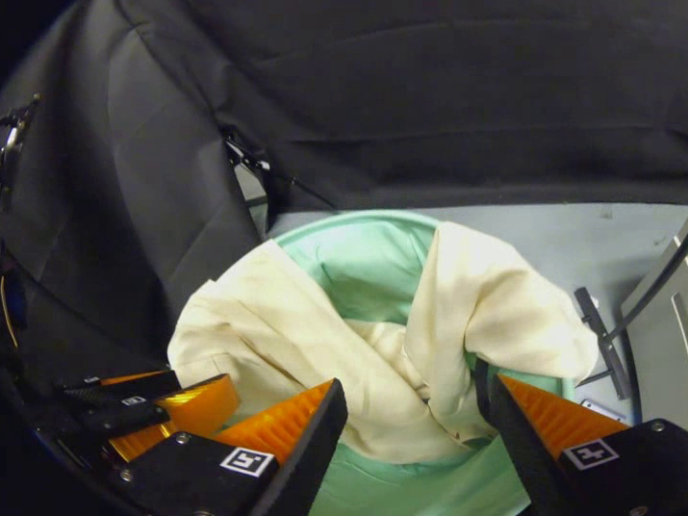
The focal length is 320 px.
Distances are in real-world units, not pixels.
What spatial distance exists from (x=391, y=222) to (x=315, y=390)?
233 millimetres

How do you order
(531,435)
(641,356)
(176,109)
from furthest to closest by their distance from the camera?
(176,109), (641,356), (531,435)

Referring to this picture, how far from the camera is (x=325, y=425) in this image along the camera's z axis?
0.379 ft

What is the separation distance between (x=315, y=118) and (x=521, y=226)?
2.595ft

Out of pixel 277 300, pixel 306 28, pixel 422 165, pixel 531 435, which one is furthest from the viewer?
pixel 422 165

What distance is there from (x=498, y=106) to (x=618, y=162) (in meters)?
0.488

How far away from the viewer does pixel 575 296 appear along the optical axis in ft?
2.285

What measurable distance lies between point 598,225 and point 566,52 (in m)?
0.666

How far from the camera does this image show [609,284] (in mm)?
664

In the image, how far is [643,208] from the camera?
0.703m

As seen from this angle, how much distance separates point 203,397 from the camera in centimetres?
16.8

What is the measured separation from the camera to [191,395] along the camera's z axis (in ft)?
0.523

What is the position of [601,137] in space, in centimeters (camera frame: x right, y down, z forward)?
(75.8, -42.1, 61.6)

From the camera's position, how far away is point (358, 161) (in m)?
0.987

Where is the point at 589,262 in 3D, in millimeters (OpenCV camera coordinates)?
(753, 25, 734)

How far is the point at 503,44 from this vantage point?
0.498 metres

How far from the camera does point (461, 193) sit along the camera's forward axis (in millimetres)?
993

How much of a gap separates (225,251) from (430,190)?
28.90 inches

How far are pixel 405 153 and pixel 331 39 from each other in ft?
1.556

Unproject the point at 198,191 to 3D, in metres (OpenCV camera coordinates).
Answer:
(-0.454, -0.219, 0.848)

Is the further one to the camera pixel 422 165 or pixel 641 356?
pixel 422 165

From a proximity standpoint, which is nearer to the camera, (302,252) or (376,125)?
(302,252)

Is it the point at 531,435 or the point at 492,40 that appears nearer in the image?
the point at 531,435
